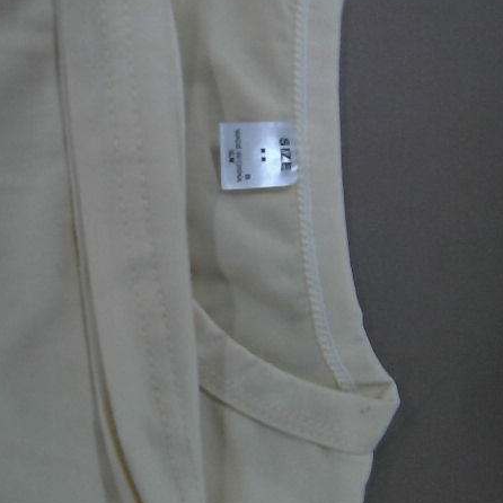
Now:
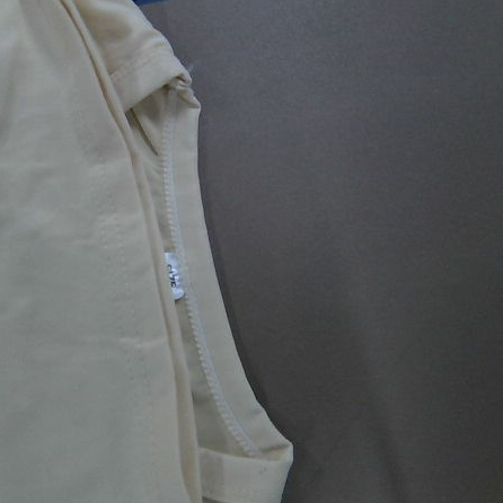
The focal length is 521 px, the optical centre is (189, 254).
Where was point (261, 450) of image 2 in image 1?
[357, 385]
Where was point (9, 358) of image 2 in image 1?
[59, 225]
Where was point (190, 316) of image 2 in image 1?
[300, 210]
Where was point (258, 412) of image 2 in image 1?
[362, 340]
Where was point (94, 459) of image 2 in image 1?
[156, 372]
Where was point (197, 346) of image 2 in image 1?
[304, 250]
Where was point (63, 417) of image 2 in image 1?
[124, 315]
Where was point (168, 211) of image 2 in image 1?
[295, 66]
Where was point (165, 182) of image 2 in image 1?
[296, 25]
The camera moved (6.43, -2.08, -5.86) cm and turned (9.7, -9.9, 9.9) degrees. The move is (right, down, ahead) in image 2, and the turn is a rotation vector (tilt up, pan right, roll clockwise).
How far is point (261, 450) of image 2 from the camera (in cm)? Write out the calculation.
Match in image 1: (357, 385)
Lens distortion: small
Corrected for the turn = (357, 385) rotated by (-9.7, 9.9, -9.9) degrees = (509, 454)
Disparity in x = 509 − 261 = 248 px
Pixels from centre = 509 − 189 = 320 px
Depth = (focal length × move right − pixels from centre × move ahead) ÷ disparity = (521 × 6.43 − 320 × (-5.86)) ÷ 248 = (3350.03 − (-1875.2)) ÷ 248 = 5225.23 ÷ 248 = 21.1 cm
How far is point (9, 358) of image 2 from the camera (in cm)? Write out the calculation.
Match in image 1: (59, 225)
Lens distortion: small
Corrected for the turn = (59, 225) rotated by (-9.7, 9.9, -9.9) degrees = (155, 328)
Disparity in x = 155 − 9 = 146 px
Pixels from centre = 155 − 189 = -34 px
Depth = (focal length × move right − pixels from centre × move ahead) ÷ disparity = (521 × 6.43 − (-34) × (-5.86)) ÷ 146 = (3350.03 − 199.24) ÷ 146 = 3150.79 ÷ 146 = 21.6 cm
